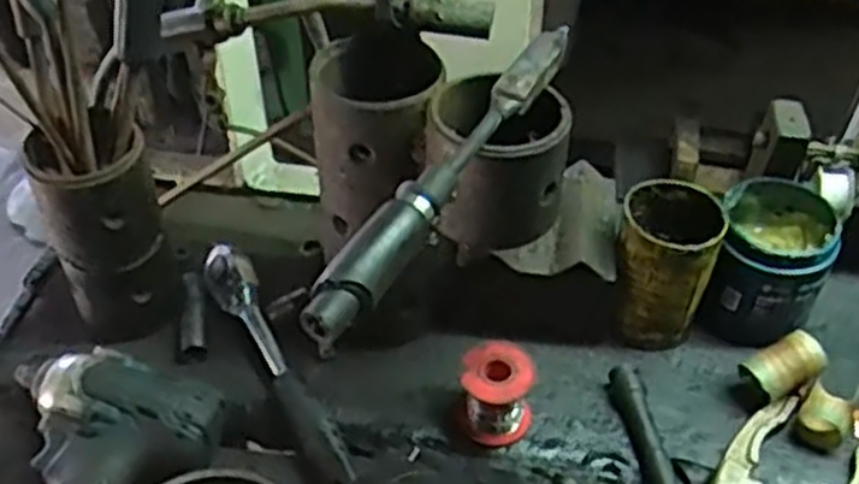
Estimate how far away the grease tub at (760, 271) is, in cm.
71.3
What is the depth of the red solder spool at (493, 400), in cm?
65.9
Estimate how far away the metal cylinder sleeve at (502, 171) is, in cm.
59.3
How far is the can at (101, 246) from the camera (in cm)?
69.4
